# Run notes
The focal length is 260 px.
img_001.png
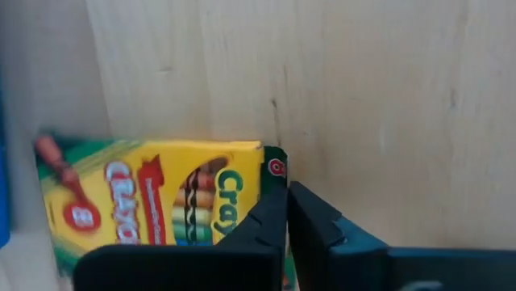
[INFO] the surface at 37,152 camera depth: 111 mm
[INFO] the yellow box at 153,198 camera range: 107 mm
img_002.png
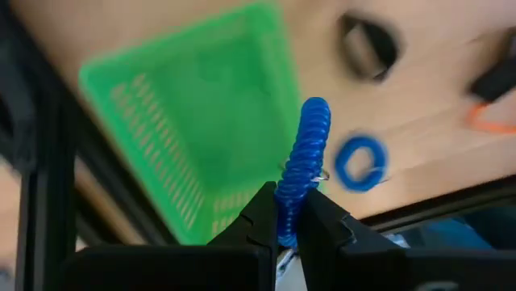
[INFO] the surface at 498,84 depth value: 191 mm
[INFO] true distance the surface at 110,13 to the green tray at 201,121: 97 mm
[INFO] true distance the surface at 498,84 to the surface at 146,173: 260 mm
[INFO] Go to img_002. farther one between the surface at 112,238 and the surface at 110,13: the surface at 112,238
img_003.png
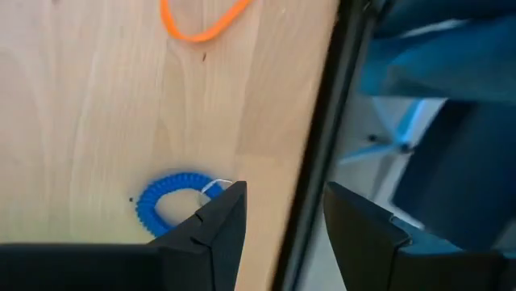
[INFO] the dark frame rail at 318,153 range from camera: 181 mm
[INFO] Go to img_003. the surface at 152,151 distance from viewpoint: 147 mm
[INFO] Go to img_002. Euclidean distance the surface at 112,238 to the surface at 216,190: 117 mm
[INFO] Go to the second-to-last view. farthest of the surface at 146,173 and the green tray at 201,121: the green tray at 201,121
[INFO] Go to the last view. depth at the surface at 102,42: 127 mm
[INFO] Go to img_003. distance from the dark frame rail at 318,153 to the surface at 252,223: 66 mm
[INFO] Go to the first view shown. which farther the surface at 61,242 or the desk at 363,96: the surface at 61,242
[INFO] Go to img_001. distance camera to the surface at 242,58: 100 mm
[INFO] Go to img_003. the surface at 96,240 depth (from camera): 149 mm
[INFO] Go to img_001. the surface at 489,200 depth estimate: 99 mm
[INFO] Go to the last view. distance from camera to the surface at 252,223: 180 mm
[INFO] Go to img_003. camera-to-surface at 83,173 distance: 138 mm
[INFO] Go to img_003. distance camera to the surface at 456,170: 683 mm
